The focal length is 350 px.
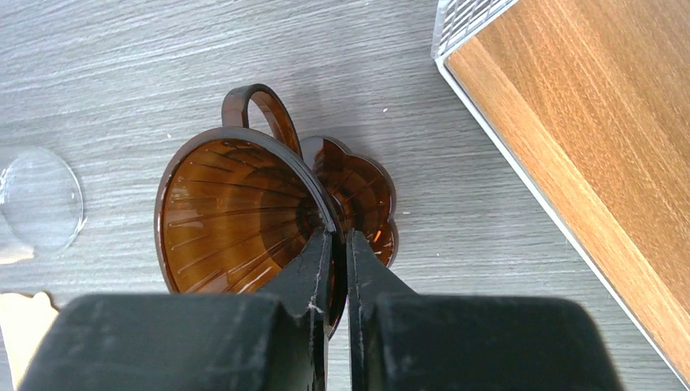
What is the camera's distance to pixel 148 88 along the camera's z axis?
25.2 centimetres

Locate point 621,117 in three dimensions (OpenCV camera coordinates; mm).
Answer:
(141, -40, 178)

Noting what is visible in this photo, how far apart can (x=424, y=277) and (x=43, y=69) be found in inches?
12.81

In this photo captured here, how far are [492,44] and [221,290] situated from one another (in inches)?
7.38

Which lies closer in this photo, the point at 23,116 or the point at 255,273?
the point at 255,273

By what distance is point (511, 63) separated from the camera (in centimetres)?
18.7

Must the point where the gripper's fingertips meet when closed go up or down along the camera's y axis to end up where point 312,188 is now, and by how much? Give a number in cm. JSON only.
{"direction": "up", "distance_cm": 2.0}

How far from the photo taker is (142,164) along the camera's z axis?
0.26 meters

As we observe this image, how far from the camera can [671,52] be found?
6.75 inches

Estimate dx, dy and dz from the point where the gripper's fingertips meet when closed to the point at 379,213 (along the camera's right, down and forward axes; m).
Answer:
(0.021, -0.008, 0.044)

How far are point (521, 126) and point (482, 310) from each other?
0.600ft

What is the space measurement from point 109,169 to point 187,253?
157 mm

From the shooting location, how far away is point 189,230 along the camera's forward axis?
16.3cm

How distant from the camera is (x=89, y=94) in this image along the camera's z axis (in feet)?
0.87

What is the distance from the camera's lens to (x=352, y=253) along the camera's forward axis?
11.0cm

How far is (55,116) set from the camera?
0.27 metres

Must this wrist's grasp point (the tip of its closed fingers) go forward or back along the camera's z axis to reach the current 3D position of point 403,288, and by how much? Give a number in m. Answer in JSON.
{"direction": "back", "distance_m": 0.063}

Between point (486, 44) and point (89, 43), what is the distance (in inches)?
10.97

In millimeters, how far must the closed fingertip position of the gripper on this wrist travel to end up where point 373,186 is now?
55

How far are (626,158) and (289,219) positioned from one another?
0.583 ft

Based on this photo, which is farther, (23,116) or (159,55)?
(23,116)

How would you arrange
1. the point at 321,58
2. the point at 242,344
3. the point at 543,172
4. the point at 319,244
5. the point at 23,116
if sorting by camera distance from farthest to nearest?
the point at 23,116, the point at 321,58, the point at 543,172, the point at 319,244, the point at 242,344

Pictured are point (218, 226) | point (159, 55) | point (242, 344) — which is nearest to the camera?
point (242, 344)

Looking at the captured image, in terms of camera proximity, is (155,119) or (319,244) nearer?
(319,244)

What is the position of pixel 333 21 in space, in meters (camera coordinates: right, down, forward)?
(-0.009, -0.109, 0.219)

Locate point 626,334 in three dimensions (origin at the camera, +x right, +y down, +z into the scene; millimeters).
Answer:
(160, 79, 199)

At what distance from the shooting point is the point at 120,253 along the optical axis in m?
0.27
